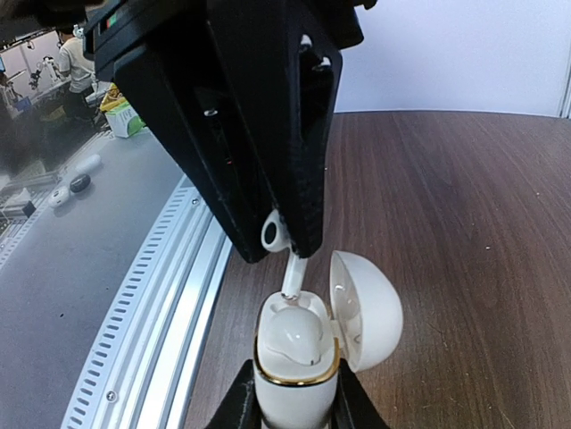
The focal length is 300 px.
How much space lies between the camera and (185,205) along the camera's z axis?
16.25 inches

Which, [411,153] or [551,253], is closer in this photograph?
[551,253]

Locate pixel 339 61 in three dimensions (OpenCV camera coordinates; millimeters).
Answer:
(19, -57, 105)

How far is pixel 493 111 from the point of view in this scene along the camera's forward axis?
0.562 m

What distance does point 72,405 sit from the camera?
201mm

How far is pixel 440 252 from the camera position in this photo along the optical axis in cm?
28.9

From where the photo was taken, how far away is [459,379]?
191 millimetres

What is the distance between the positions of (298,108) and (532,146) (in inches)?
21.84

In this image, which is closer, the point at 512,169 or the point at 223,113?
the point at 223,113

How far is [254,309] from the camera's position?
0.902 ft

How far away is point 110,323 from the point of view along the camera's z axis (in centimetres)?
27.5

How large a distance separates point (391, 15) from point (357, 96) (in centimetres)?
18.8

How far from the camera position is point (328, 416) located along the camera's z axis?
67mm

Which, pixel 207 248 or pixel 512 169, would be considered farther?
pixel 512 169

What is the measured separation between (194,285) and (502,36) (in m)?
0.723

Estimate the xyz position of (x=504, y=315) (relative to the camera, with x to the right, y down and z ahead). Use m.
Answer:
(0.199, 0.095, 0.221)

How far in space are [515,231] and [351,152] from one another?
266mm
